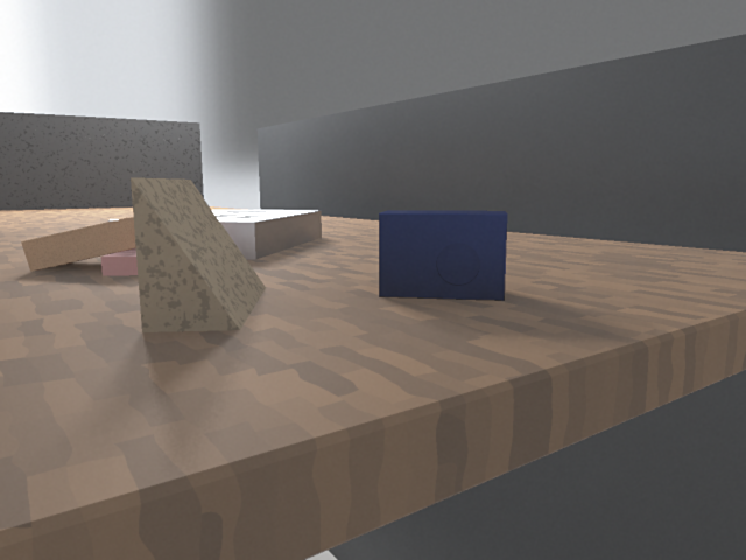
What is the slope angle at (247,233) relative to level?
Around 90°.
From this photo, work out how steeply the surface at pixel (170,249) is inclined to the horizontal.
Around 90°.
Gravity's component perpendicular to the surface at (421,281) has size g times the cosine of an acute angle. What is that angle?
Around 90°.
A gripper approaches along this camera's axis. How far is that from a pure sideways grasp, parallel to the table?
Around 10°.
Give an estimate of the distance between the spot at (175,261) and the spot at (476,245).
Around 14.1 cm.
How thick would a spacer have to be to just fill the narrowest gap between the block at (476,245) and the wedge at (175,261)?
Around 6.1 cm.
